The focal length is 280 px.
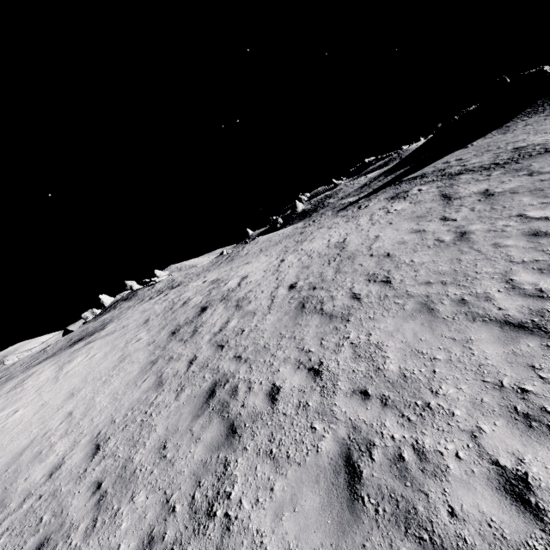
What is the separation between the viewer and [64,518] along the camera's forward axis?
5344 millimetres

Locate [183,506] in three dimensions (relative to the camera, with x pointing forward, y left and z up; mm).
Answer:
(4609, 1534, -3882)

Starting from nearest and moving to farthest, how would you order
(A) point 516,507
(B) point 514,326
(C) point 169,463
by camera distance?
(A) point 516,507 → (B) point 514,326 → (C) point 169,463

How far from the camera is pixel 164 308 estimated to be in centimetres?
1817

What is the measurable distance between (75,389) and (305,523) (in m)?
10.5

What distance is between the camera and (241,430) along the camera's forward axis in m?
5.57

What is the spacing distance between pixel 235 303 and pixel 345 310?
6324mm

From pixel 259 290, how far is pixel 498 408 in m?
10.4

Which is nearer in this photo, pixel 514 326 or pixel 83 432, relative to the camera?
pixel 514 326

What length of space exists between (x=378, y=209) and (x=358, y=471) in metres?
17.6

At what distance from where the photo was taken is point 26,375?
12.8 meters

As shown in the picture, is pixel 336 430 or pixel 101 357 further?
pixel 101 357

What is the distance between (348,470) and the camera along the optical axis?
159 inches

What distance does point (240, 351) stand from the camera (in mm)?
8570

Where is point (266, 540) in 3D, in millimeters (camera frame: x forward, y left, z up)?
(3660, 109, -3540)

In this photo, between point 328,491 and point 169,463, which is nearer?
point 328,491

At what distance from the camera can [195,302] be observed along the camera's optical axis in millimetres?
16375

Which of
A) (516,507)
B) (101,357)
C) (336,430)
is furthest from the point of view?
(101,357)

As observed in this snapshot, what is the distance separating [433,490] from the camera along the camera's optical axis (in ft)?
11.2

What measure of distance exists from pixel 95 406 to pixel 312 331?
735 cm

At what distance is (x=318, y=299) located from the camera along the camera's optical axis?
382 inches

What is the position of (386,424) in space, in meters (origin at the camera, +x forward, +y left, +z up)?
(4.43, -1.79, -2.42)

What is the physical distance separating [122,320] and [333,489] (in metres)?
18.9
